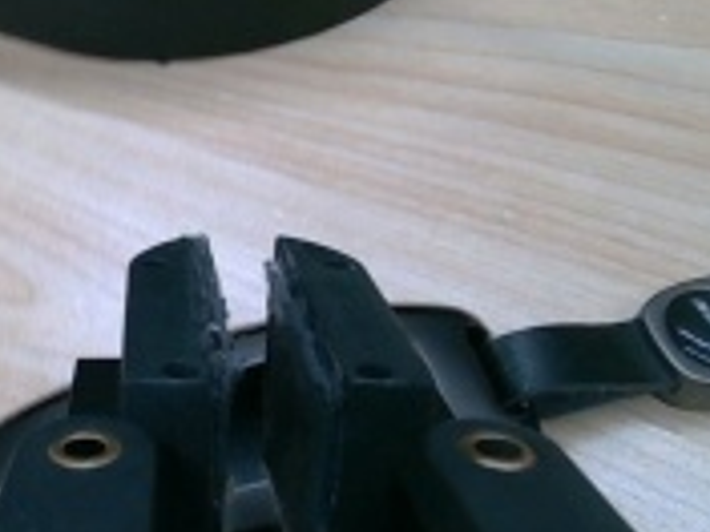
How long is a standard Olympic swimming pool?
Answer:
50 metres
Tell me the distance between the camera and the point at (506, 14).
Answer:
Approx. 8.3 in
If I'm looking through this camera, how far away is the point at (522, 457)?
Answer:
Approx. 3.0 in
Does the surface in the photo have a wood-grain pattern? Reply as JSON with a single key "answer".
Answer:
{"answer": "yes"}
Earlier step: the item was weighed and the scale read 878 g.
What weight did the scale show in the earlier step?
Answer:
The scale showed 878 g.
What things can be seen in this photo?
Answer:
A dark two-jawed gripper, a dark strap with a metal-rimmed badge, a dark object with a curved edge and a pale wood-grain surface are in view.
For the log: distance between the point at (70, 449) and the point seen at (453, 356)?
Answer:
Approx. 3.0 in
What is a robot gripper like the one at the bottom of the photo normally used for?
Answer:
It is used to grasp, hold and move objects.
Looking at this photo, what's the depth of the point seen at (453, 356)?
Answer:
Approx. 5.4 in
